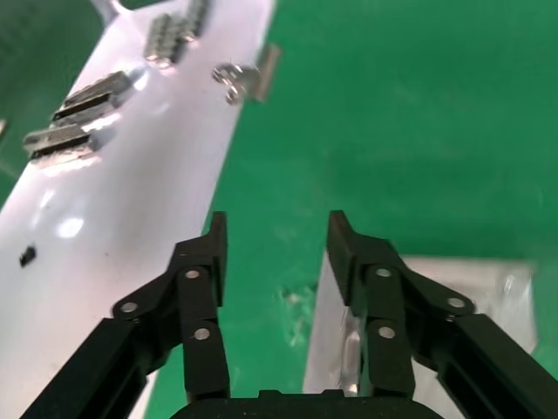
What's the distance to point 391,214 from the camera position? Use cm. 27.4 centimetres or so.
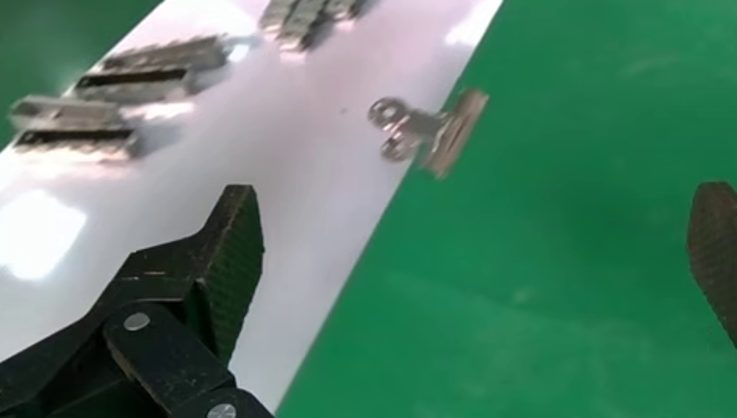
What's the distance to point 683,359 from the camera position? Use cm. 30.3 centimetres or so.
